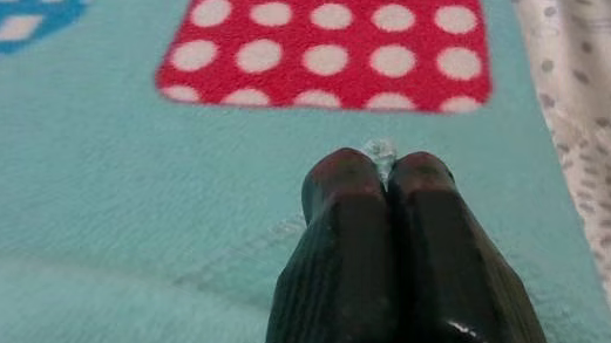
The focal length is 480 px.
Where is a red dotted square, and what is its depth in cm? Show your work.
Position in the image: (317, 14)
Edges: (185, 15), (482, 15)
Size in the image = 482 - 185 = 297 px
True size ~ 13.4 cm
Depth = focal length * true size / size in the image = 480 * 13.4 / 297 = 21.7 cm
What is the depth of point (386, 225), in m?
0.070
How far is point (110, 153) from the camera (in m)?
0.164
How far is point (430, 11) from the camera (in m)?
0.219
